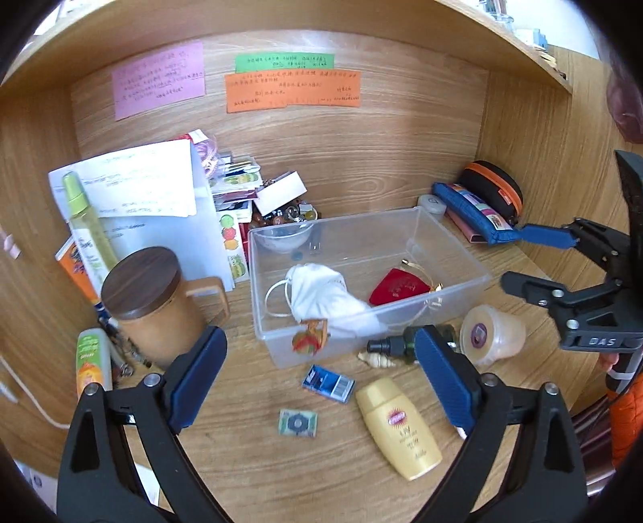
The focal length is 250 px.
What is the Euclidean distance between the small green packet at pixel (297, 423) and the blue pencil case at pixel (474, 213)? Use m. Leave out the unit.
0.439
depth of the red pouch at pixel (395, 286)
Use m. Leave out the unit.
0.308
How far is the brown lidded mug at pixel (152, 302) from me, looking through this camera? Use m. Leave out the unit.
0.159
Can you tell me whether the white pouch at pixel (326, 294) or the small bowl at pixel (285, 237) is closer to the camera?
white pouch
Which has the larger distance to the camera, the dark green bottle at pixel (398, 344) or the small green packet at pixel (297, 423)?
dark green bottle
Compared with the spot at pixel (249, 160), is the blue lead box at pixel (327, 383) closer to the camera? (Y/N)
Y.
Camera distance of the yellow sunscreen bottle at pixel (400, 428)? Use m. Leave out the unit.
0.167
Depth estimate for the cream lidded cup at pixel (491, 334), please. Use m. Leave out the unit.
0.201
